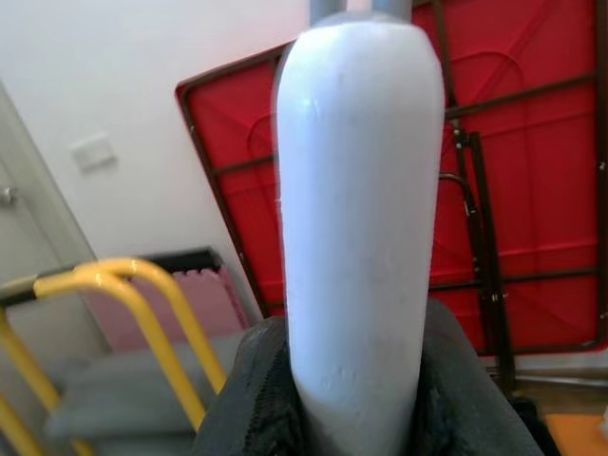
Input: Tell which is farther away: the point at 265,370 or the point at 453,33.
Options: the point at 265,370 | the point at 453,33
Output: the point at 453,33
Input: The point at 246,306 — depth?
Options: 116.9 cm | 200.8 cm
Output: 116.9 cm
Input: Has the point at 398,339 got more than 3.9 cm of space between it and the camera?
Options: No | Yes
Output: Yes
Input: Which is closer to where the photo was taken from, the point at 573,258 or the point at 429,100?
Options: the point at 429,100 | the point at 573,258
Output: the point at 429,100
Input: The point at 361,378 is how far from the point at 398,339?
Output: 0.9 cm
